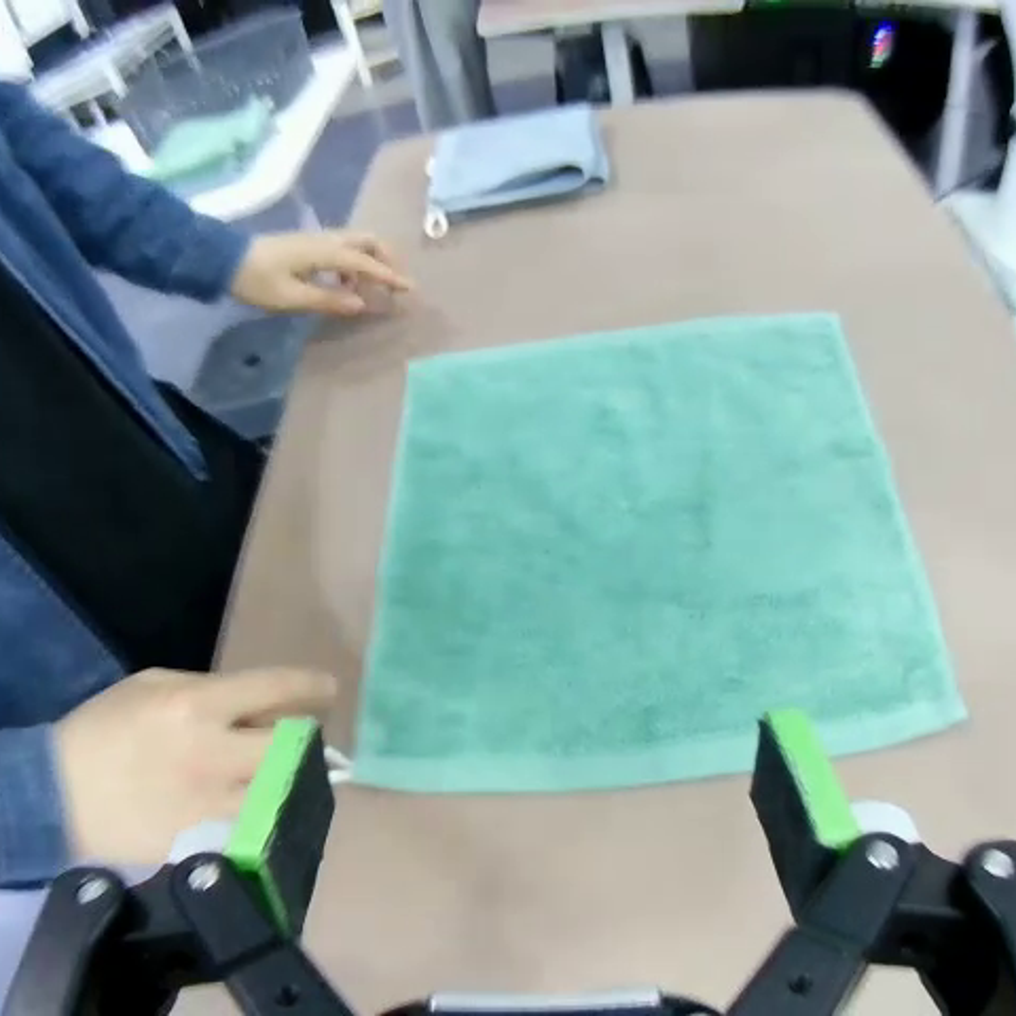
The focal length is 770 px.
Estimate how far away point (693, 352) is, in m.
0.559
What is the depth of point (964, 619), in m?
0.400
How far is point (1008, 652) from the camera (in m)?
0.382
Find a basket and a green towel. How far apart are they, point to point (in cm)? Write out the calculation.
Basket: pixel (250, 58), depth ~ 98.4 cm
Green towel: pixel (650, 549), depth ~ 46.6 cm
Difference in the image plane ~ 90.4 cm
Depth difference = 98.4 - 46.6 = 51.8 cm
Distance = sqrt(difference in the image plane**2 + depth difference**2) = sqrt(90.4**2 + 51.8**2) = 104.2 cm
